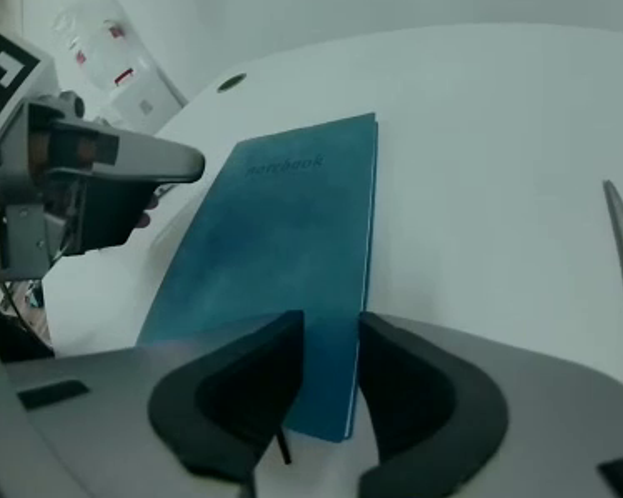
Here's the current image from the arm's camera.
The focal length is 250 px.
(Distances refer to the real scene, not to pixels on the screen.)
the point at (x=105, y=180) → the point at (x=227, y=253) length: 92 millimeters
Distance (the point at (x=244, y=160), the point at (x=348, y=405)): 187 millimeters
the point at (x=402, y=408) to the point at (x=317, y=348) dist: 53 millimeters
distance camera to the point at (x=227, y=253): 159 millimeters
